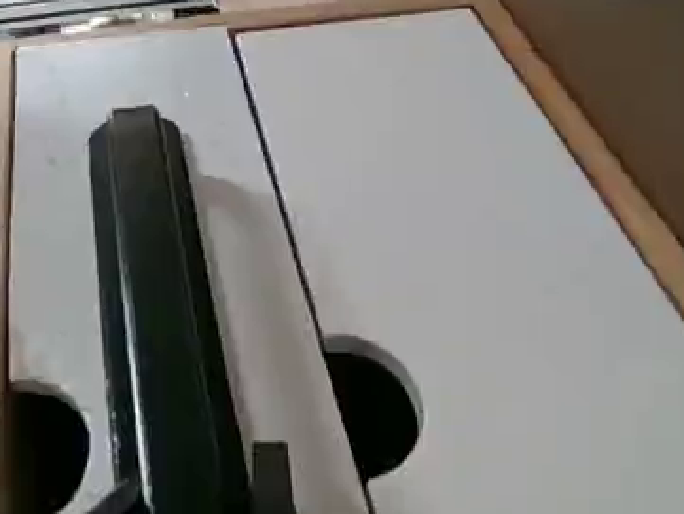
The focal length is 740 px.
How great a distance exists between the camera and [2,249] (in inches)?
8.09

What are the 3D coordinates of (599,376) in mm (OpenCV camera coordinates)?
(65, 30, 197)

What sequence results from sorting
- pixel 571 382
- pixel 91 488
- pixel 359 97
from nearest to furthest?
pixel 91 488 → pixel 571 382 → pixel 359 97

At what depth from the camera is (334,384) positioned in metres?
0.20

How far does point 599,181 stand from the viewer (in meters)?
0.24

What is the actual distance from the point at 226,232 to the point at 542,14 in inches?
5.83

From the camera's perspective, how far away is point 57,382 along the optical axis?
0.601 ft

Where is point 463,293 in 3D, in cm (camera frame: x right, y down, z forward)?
(3.3, 1.0, 21.0)

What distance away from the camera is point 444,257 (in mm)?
217

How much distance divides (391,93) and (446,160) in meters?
0.04

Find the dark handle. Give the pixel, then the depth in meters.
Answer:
[154,329], 0.167 meters

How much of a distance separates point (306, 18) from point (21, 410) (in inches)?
7.22

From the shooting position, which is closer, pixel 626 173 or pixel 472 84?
pixel 626 173

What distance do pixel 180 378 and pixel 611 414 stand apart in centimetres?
10.6

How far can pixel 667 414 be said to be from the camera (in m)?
0.19

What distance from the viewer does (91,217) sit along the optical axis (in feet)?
0.71

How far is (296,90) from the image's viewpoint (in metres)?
0.26

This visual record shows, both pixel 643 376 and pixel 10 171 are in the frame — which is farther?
pixel 10 171
